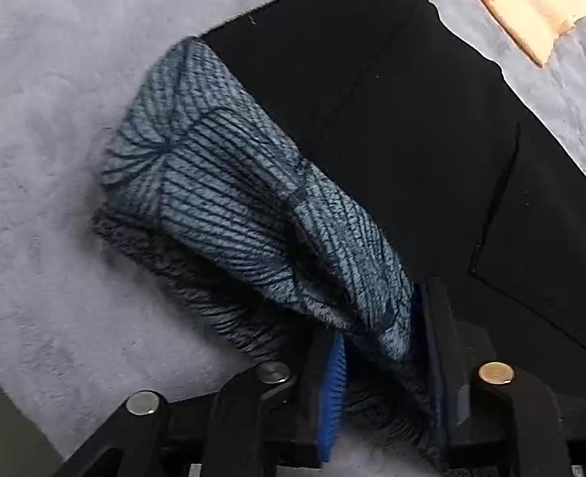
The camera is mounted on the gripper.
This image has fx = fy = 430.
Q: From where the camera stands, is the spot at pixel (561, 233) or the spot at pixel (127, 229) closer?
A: The spot at pixel (127, 229).
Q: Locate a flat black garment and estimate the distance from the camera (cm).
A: (456, 150), 15.6 cm
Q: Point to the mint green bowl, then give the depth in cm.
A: Mint green bowl not found.
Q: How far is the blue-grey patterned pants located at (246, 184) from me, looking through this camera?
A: 10.0 cm.
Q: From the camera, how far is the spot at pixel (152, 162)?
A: 9.8 cm.
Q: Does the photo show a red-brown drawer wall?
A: No.
